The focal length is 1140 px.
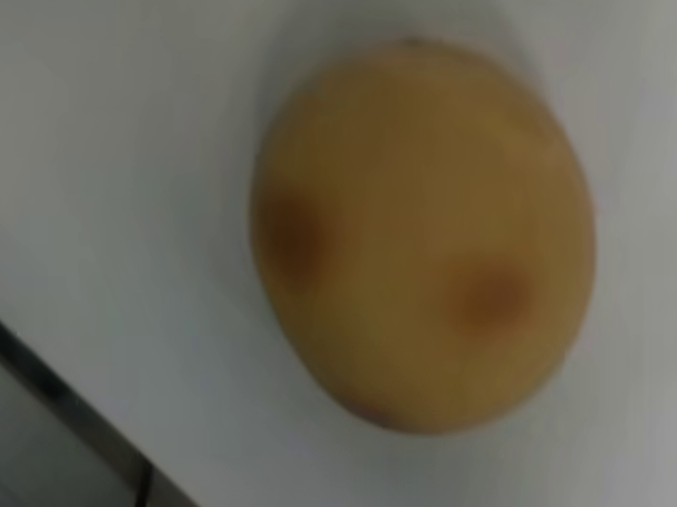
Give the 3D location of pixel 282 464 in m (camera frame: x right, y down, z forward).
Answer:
(-0.013, 0.049, 0.262)

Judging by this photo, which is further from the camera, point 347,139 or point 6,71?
point 6,71

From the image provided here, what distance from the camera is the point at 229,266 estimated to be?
25.5cm

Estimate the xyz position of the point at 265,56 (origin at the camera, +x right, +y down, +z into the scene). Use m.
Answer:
(-0.016, -0.042, 0.246)

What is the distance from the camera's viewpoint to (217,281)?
0.255 m

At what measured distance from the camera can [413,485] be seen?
262mm

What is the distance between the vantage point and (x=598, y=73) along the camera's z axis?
0.243 m

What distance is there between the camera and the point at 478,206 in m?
0.194

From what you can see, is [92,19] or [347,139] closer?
[347,139]

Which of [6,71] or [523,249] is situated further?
[6,71]

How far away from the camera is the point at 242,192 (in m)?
0.252

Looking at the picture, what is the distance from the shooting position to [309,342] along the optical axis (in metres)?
0.205

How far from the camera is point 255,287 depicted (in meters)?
0.255

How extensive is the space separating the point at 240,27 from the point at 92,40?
0.032 m

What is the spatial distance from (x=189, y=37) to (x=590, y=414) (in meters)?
0.121

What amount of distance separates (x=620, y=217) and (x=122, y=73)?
111 mm

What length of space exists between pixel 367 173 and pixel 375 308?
24 mm

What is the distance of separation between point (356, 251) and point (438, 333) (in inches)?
0.82

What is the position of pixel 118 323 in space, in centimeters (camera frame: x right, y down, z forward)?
(-5.0, 1.6, 25.8)

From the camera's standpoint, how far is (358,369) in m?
0.204

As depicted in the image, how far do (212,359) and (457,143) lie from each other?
0.093 metres
